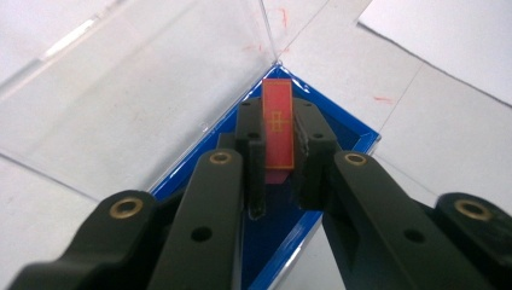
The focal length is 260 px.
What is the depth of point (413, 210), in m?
0.060
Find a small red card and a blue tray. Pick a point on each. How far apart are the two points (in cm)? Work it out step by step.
Small red card: at (278, 123), depth ≈ 10.5 cm
Blue tray: at (274, 241), depth ≈ 14.3 cm
Difference across the image ≈ 6.1 cm
Depth difference = 14.3 - 10.5 = 3.8 cm
Distance = sqrt(difference across the image^2 + depth difference^2) = sqrt(6.1^2 + 3.8^2) = 7.2 cm
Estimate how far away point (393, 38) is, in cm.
20.7
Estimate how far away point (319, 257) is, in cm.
15.4
